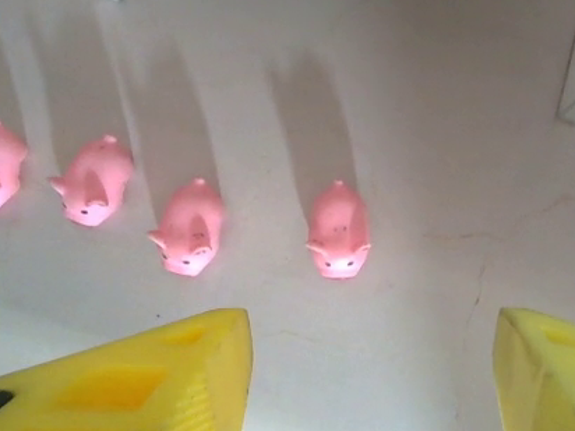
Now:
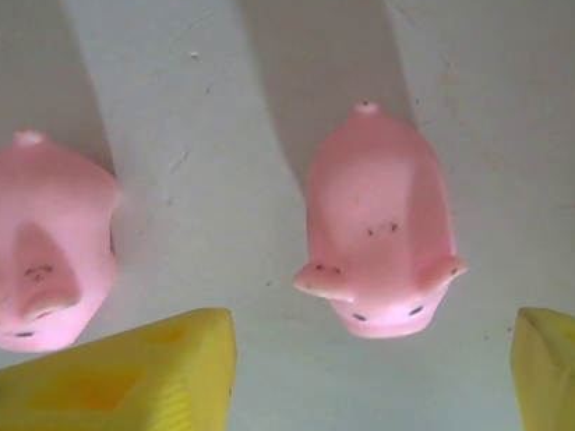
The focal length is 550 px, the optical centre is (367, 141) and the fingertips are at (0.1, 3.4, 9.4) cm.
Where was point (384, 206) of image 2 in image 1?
[341, 219]
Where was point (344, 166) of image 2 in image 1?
[327, 203]
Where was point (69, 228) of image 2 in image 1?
[211, 219]
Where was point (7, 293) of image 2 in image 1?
[185, 242]
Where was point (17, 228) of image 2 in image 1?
[192, 216]
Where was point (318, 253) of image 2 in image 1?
[314, 235]
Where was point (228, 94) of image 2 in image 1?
[277, 173]
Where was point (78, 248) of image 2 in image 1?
[213, 229]
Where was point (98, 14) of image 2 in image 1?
[222, 133]
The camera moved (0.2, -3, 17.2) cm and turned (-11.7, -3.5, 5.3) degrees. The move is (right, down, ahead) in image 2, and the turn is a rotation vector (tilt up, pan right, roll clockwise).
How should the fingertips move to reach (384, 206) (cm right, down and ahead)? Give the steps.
Same point in image 1: (341, 219)
Lens distortion: small
Without the rotation = (341, 219) rotated by (11.7, 3.5, -5.3) degrees = (377, 107)
Parallax in y = 107 - 206 = -99 px
Pixels from centre = 107 - 141 = -34 px
Depth = (focal length * move down - pixels from centre * move ahead) / parallax = (550 * (-3) - (-34) * 17.2) / (-99) = (-1650 - (-584.8)) / (-99) = -1065.2 / (-99) = 10.8 cm
Right of the camera = (x - centre x) * depth / focal length = (384 - 367) * 10.8 / 550 = 0.3 cm
Down from the camera = (y - centre y) * depth / focal length = (206 - 141) * 10.8 / 550 = 1.3 cm
Offset = (right, down, depth) - fingertips = (0.3, 1.3, 10.8) - (0.1, 3.4, 9.4) = (0.2, -2.1, 1.4) cm
Between the fingers? no
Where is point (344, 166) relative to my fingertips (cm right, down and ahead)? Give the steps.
Same point in image 1: (327, 203)
Lens distortion: small
Without the rotation = (327, 203) rotated by (11.7, 3.5, -5.3) degrees = (361, 92)
Parallax in y = 92 - 166 = -74 px
Pixels from centre = 92 - 141 = -49 px
Depth = (focal length * move down - pixels from centre * move ahead) / parallax = (550 * (-3) - (-49) * 17.2) / (-74) = (-1650 - (-842.8)) / (-74) = -807.2 / (-74) = 10.9 cm
Right of the camera = (x - centre x) * depth / focal length = (344 - 367) * 10.9 / 550 = -0.5 cm
Down from the camera = (y - centre y) * depth / focal length = (166 - 141) * 10.9 / 550 = 0.5 cm
Offset = (right, down, depth) - fingertips = (-0.5, 0.5, 10.9) - (0.1, 3.4, 9.4) = (-0.6, -2.9, 1.5) cm
Between the fingers? no
